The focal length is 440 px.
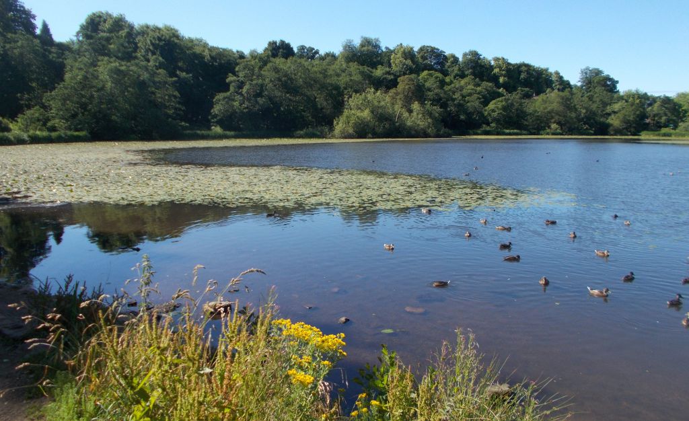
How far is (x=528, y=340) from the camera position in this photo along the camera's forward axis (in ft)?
18.8

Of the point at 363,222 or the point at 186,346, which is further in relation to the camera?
the point at 363,222

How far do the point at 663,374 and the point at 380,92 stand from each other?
69.0m

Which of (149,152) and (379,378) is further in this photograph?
(149,152)

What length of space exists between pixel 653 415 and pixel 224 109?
206 ft

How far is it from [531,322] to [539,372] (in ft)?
4.59

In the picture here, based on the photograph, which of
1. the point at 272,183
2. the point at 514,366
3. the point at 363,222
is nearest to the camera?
the point at 514,366

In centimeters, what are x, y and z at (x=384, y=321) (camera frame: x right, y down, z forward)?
(56, 156, 620)

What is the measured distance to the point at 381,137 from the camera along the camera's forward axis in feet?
214

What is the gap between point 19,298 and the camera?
599cm

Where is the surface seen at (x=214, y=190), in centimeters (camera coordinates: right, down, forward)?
(-497, -76, 1684)

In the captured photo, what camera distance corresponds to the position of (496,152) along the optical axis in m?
39.6

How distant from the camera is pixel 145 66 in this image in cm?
5472

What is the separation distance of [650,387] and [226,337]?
4.64 m

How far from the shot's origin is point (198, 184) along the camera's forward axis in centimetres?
1819

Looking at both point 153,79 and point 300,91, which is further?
point 300,91

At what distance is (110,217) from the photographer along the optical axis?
1245 centimetres

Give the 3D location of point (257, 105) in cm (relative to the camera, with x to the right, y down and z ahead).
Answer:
(-1271, -1526, 6431)

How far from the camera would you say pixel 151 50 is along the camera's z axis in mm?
67250

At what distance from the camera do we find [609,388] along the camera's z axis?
15.5 feet

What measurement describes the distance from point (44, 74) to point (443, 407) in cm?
6421

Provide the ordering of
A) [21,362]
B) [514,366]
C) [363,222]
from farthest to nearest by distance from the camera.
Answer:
1. [363,222]
2. [514,366]
3. [21,362]

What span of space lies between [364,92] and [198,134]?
97.2 feet
